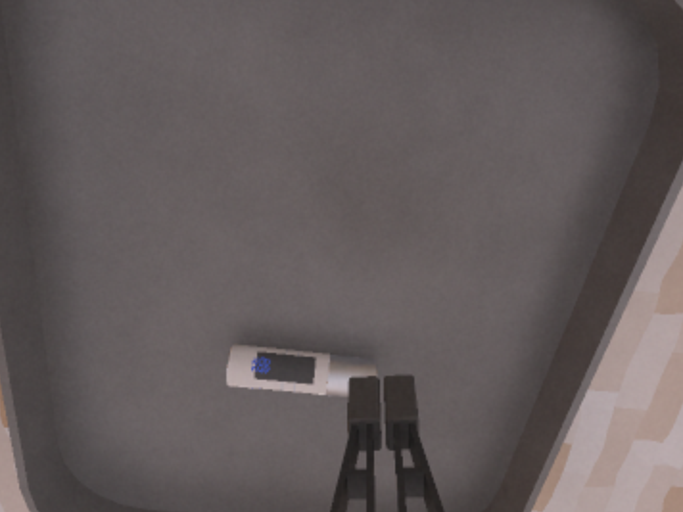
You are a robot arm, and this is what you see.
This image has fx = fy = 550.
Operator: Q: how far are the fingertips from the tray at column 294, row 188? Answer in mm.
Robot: 67 millimeters.
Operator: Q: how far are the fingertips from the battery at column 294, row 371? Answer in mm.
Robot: 48 millimeters.
